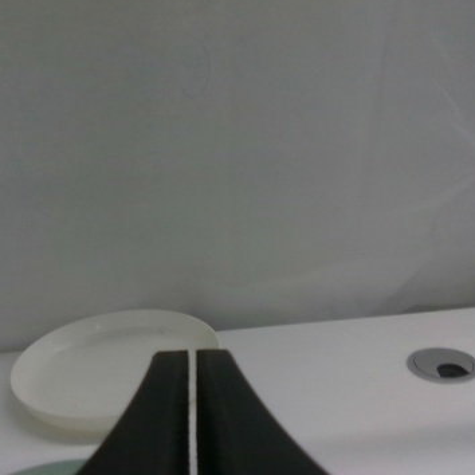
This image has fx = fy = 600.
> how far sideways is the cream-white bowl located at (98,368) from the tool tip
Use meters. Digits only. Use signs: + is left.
0.072
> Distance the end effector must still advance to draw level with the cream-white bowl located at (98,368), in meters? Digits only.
0.376
